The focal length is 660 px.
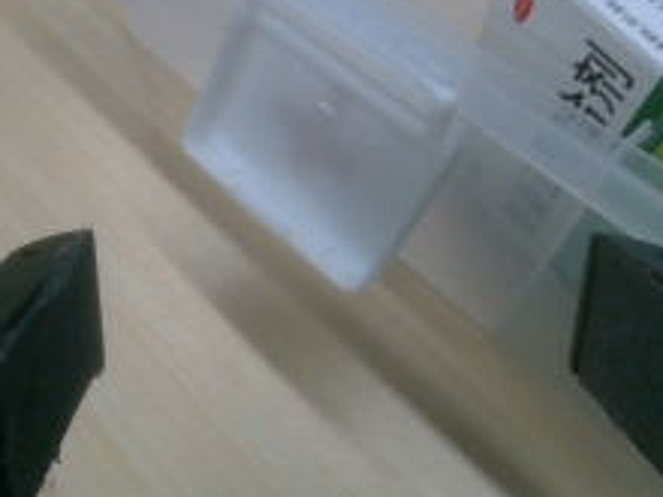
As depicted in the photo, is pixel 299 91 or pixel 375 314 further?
pixel 375 314

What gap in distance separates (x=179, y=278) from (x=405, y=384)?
82mm

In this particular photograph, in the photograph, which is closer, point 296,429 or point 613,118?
point 613,118

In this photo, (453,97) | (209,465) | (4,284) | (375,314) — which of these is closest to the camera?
(4,284)

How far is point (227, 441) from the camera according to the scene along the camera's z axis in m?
0.20

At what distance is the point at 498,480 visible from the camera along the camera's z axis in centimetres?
19.6

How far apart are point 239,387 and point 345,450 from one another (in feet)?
0.12

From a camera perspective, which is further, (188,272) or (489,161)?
(188,272)

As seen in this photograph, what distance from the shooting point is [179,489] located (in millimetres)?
191

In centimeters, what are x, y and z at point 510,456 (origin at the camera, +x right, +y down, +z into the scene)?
(5.2, 6.1, 19.9)

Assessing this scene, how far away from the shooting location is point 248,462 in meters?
0.20

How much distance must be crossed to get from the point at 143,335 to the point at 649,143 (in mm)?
155

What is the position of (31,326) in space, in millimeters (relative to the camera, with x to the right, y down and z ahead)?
(-35, 9, 73)

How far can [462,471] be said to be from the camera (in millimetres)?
197

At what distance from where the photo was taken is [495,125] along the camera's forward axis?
13.5 centimetres

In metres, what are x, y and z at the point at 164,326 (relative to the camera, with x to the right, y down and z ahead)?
(-0.055, 0.026, 0.213)

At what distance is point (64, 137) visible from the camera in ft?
0.81

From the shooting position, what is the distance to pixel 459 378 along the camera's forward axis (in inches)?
8.22

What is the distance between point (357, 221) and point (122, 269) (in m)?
0.10

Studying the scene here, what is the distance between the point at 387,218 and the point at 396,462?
8.2cm

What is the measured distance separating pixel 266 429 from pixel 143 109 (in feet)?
0.44

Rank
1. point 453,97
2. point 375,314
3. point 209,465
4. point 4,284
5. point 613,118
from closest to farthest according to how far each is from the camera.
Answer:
1. point 4,284
2. point 453,97
3. point 613,118
4. point 209,465
5. point 375,314

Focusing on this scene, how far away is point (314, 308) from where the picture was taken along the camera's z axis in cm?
21.7
